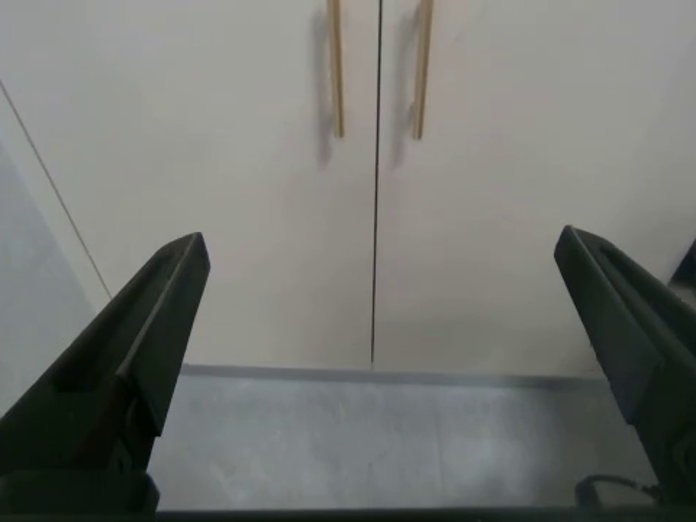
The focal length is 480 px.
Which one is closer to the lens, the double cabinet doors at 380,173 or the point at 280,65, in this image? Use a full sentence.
When the double cabinet doors at 380,173 and the point at 280,65 are compared by distance to the camera, the closer is the point at 280,65.
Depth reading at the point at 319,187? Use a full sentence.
Seen from the camera, the point at 319,187 lies at a depth of 542 millimetres.
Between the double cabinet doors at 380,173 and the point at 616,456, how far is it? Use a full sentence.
Measured point to point, the point at 616,456 and the double cabinet doors at 380,173 are 655 millimetres apart.
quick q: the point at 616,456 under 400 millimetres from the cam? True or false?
false
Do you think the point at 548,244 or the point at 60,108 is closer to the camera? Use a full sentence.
Of the point at 548,244 and the point at 60,108, nearest the camera position is the point at 60,108.
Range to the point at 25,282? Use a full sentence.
The point at 25,282 sits 572 millimetres from the camera.
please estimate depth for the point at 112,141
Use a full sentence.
From the lens, the point at 112,141 is about 515 millimetres away.
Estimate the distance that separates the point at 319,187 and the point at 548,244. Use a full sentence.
The point at 319,187 and the point at 548,244 sit about 289 millimetres from each other.
